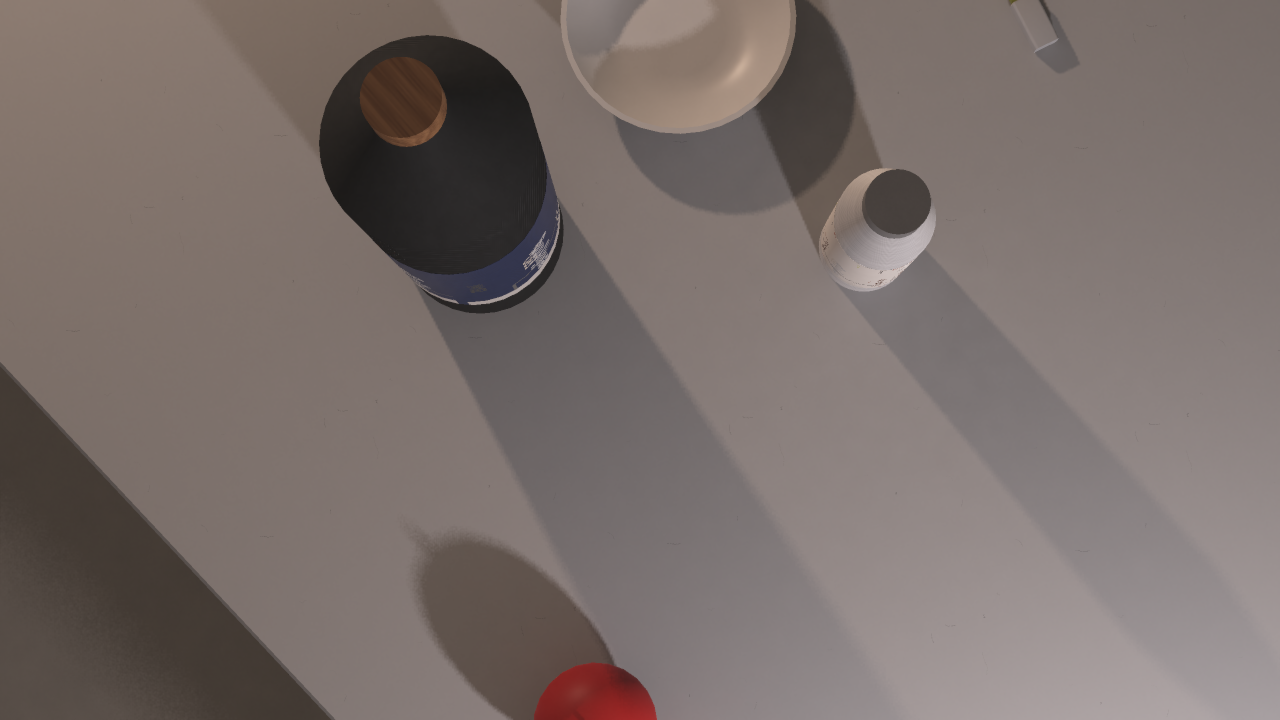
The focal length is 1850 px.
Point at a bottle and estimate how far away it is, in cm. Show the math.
Position in the image: (877, 229)
Edges: (842, 194), (910, 262)
Apparent size = √((910 - 842)² + (262 - 194)²) = 96 px
Actual size ≈ 4.5 cm
Distance = focal length · actual size / apparent size = 1850 · 4.5 / 96 = 86.7 cm
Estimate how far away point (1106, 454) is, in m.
0.971
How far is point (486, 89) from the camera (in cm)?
72.8
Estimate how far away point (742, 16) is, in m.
0.988
